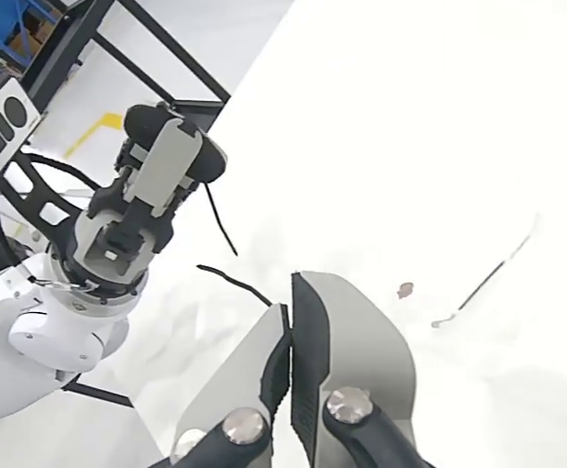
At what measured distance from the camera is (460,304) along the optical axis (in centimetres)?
28.6

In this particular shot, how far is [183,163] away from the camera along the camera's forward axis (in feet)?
0.789

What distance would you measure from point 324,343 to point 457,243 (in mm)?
246

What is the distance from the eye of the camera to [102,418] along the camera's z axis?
1.446 meters

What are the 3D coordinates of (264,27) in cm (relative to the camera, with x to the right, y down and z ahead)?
(-10.4, -97.5, 219.6)

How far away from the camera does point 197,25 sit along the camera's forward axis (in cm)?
284.2

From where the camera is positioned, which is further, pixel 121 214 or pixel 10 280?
pixel 10 280

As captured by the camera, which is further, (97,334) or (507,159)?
(97,334)

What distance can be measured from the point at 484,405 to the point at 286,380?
19.5cm

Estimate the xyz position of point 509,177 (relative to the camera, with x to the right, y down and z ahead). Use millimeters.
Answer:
(159, -38, 309)

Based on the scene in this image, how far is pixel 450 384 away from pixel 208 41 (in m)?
2.644

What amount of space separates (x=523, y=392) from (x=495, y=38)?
30.5 centimetres

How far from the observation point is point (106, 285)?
30.9cm

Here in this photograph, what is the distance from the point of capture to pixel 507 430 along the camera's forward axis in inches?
9.13

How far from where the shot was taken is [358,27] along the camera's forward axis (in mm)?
540

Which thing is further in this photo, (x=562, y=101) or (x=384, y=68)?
(x=384, y=68)

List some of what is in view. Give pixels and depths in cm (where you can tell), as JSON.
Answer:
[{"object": "black strip", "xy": [221, 222], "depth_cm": 51.7}, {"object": "black zip tie", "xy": [231, 281]}]

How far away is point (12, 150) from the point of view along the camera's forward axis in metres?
0.279
